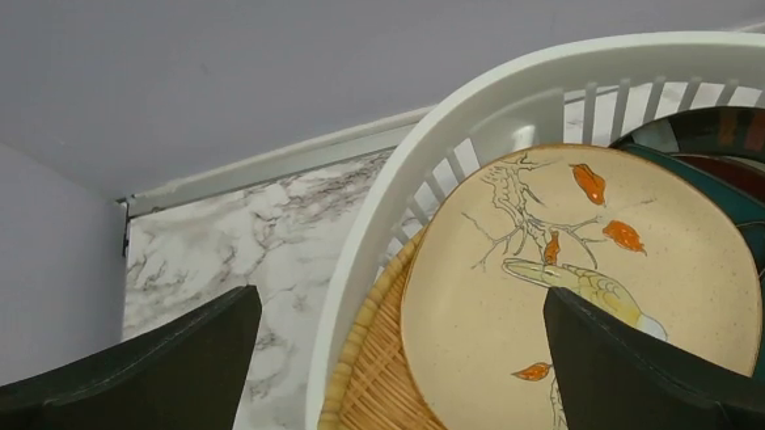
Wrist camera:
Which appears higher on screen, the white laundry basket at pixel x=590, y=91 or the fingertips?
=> the white laundry basket at pixel x=590, y=91
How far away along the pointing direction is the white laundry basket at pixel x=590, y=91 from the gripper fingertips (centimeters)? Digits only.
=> 21.8
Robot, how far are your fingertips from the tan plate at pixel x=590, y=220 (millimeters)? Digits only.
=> 208
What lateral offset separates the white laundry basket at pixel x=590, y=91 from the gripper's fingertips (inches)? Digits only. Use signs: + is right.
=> 4.8
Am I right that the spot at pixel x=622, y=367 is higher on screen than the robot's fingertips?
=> no
